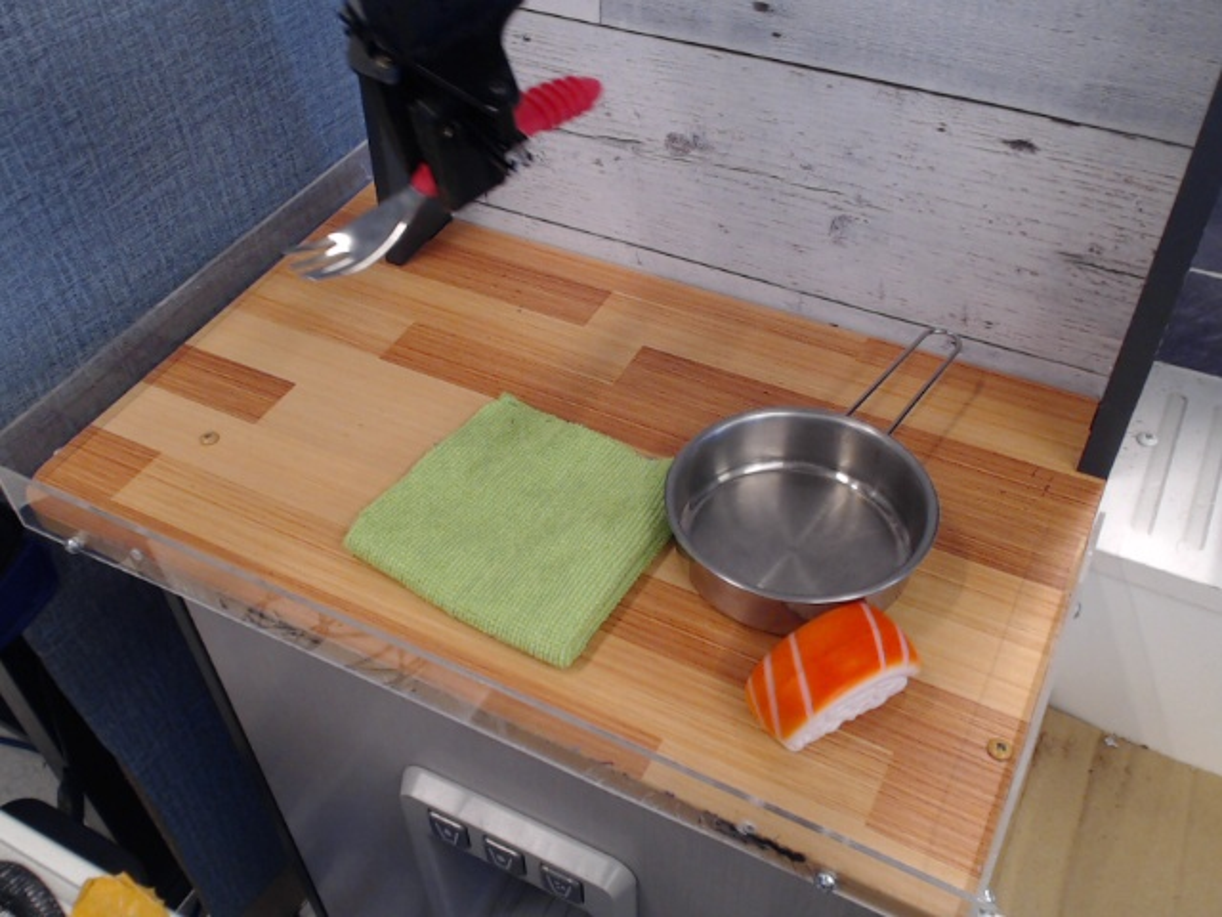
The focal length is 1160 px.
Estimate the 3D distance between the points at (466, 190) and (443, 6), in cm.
7.0
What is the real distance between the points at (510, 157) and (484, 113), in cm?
1.9
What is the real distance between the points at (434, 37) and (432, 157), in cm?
4.3
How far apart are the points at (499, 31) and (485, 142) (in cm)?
3.5
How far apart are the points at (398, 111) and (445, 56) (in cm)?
5.2
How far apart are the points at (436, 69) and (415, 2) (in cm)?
2.1
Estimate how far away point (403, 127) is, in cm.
42.2
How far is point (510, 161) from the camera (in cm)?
37.6
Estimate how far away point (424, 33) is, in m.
0.37
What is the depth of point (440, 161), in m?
0.40
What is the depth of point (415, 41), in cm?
36.5
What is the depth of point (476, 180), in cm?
41.8
